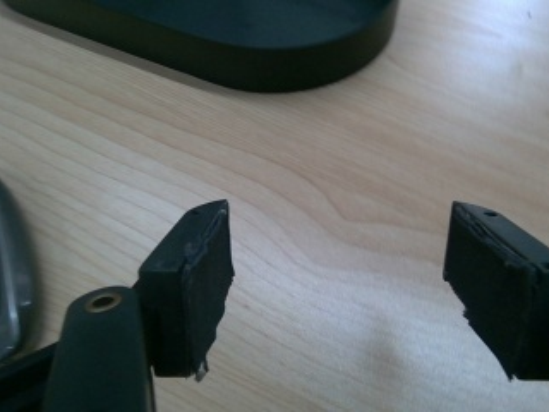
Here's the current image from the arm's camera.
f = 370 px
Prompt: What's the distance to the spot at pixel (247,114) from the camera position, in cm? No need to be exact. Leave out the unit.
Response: 20

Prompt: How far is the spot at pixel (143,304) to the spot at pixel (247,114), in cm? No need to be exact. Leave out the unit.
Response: 15

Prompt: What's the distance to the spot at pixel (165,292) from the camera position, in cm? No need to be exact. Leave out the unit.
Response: 7

